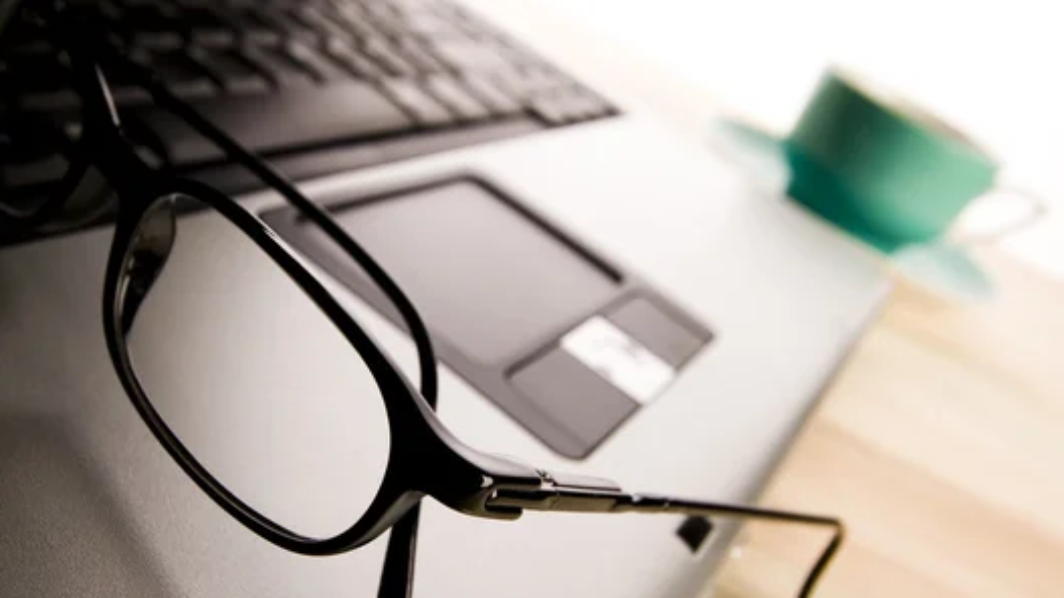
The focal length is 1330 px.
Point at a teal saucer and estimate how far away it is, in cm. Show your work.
Position in the image: (907, 261)
Endpoints: (711, 130), (990, 297)
Span in the image = √((990 - 711)² + (297 - 130)²) = 325 px
Actual span ≈ 11.8 cm
Distance = focal length × actual span / span in the image = 1330 × 11.8 / 325 = 48.3 cm
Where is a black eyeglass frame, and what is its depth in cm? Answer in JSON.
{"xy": [402, 401], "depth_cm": 21.8}
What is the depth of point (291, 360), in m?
0.259
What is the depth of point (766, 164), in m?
0.479
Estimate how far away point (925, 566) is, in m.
0.325
